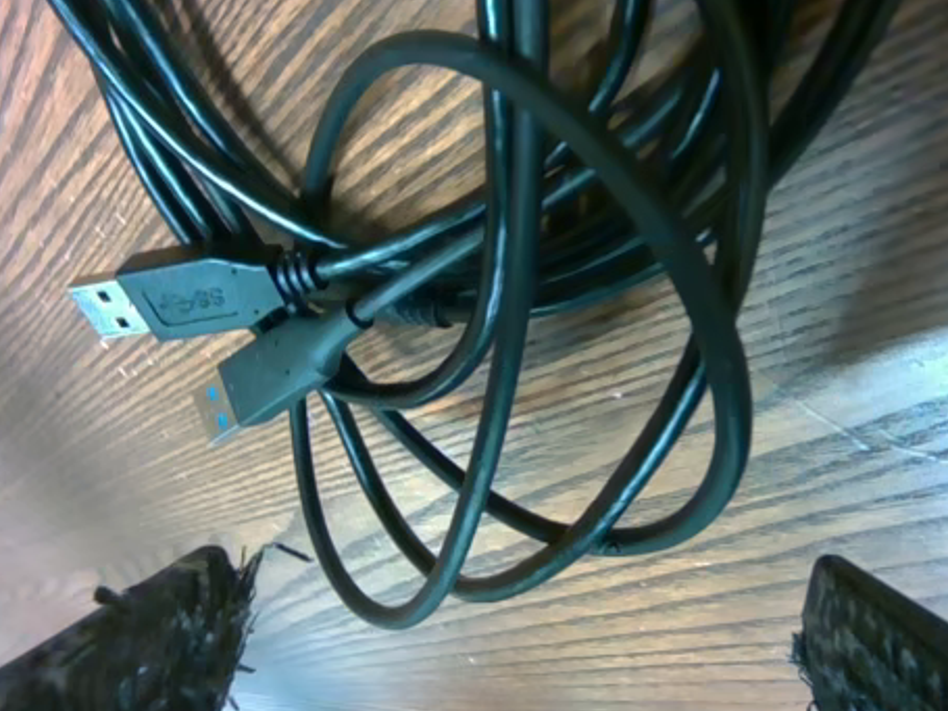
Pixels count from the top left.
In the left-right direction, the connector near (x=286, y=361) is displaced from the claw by 1.8 in left.
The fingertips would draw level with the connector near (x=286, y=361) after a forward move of 1.5 in.
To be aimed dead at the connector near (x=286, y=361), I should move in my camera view up.
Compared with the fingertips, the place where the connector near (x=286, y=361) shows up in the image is higher.
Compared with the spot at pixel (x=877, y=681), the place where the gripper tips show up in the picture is higher.
